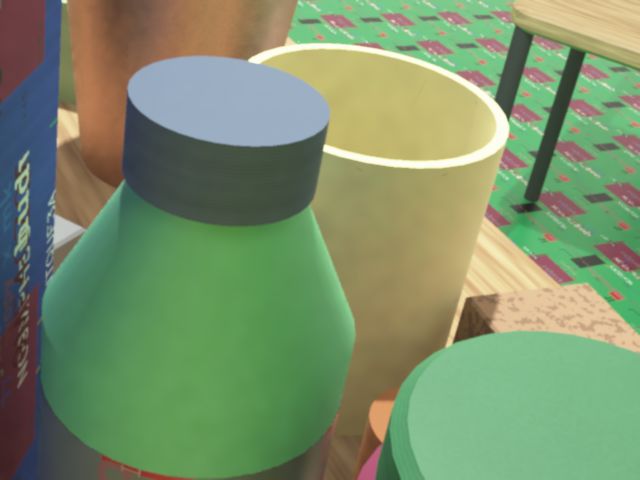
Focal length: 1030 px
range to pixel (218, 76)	16 centimetres
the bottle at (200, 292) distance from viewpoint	15 centimetres
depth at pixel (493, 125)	27 centimetres
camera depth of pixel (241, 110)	15 centimetres
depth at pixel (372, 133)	31 centimetres
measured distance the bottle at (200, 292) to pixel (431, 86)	16 centimetres
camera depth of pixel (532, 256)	174 centimetres
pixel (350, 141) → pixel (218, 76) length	16 centimetres
